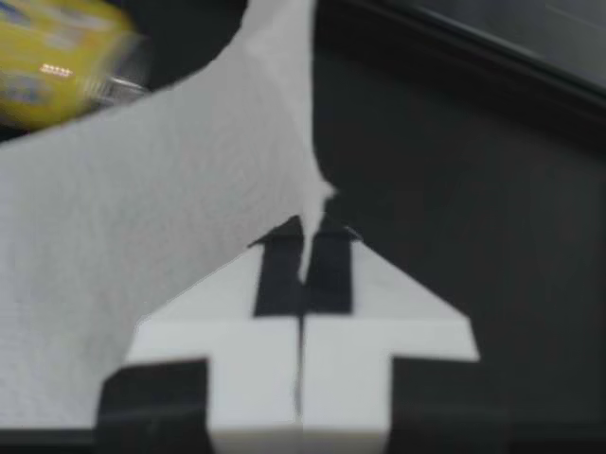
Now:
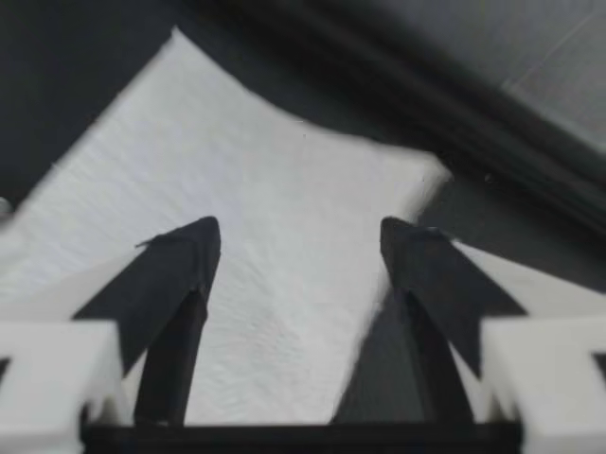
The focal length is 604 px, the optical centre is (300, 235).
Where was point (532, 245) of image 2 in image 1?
[477, 105]
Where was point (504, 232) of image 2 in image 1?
[456, 99]
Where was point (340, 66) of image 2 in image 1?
[322, 17]
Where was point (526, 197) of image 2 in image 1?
[463, 79]
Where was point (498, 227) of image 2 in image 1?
[451, 96]
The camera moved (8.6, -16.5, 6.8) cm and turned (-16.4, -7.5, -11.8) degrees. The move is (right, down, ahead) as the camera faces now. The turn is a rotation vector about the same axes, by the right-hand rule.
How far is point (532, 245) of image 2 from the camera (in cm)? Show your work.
Match in image 1: (477, 105)
Lens distortion: small
Without the rotation = (477, 105) rotated by (16.4, 7.5, 11.8) degrees = (638, -49)
Disparity in y = -49 − 245 = -294 px
Pixels from centre = -49 − 235 = -284 px
Depth = (focal length × move down − pixels from centre × move ahead) / disparity = (604 × (-16.5) − (-284) × 6.8) / (-294) = (-9966 − (-1931.2)) / (-294) = -8034.8 / (-294) = 27.3 cm
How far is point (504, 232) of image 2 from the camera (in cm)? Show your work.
Match in image 1: (456, 99)
Lens distortion: small
Without the rotation = (456, 99) rotated by (16.4, 7.5, 11.8) degrees = (615, -61)
Disparity in y = -61 − 232 = -293 px
Pixels from centre = -61 − 235 = -296 px
Depth = (focal length × move down − pixels from centre × move ahead) / disparity = (604 × (-16.5) − (-296) × 6.8) / (-293) = (-9966 − (-2012.8)) / (-293) = -7953.2 / (-293) = 27.1 cm
